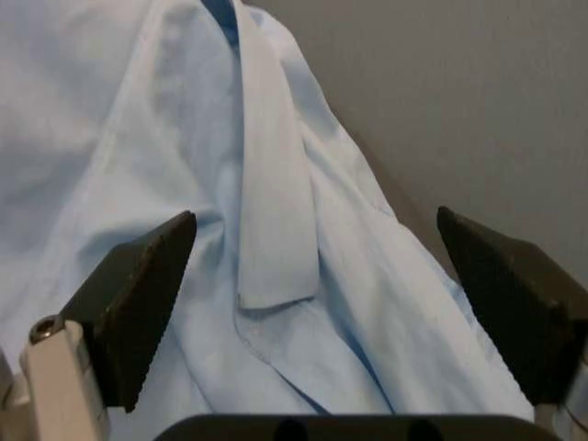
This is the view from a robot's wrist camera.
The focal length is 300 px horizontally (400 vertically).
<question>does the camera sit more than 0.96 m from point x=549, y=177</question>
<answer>Nope</answer>
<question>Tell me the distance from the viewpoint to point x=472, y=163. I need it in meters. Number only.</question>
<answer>0.440</answer>
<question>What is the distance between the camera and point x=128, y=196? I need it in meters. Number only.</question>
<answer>0.158</answer>
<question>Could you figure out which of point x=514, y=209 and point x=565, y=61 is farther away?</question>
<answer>point x=514, y=209</answer>
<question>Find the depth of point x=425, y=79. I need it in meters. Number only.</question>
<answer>0.440</answer>
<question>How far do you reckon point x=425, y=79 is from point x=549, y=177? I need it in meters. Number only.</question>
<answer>0.192</answer>
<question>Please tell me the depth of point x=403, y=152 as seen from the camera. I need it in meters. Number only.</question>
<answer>0.484</answer>
